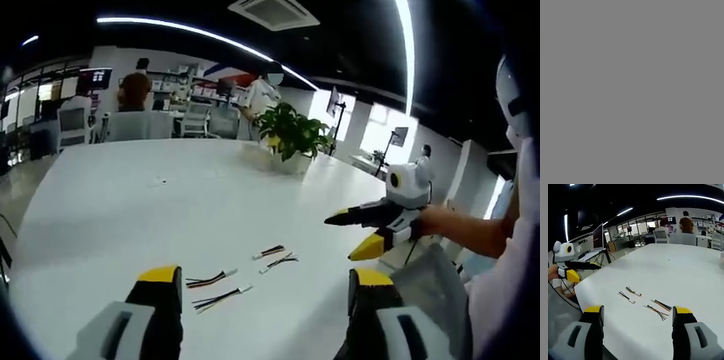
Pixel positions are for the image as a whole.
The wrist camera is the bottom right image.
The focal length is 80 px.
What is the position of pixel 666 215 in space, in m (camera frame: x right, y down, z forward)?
(2.077, -3.931, 3.996)

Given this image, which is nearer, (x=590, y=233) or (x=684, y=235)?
(x=684, y=235)

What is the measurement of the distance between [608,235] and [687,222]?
5.57 meters

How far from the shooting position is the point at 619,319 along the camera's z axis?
0.21 meters

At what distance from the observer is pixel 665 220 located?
250.8 centimetres

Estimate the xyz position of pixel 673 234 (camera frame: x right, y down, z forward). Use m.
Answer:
(0.595, -0.594, 1.011)

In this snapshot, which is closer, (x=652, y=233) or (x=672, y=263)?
(x=672, y=263)

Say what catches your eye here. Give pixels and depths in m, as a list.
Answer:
- leads (632, 291): 0.317 m

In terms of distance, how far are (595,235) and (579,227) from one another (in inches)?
188.80

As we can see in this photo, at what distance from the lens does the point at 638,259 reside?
632 millimetres

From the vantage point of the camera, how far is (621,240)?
479.6cm

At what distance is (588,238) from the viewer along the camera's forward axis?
468.4 cm

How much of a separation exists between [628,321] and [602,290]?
0.23 metres

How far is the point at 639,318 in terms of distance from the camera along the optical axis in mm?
207

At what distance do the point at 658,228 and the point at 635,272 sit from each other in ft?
7.13

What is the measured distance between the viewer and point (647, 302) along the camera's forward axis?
0.833 ft

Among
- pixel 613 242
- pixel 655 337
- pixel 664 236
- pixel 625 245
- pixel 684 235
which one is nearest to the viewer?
pixel 655 337

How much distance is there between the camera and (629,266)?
1.812ft
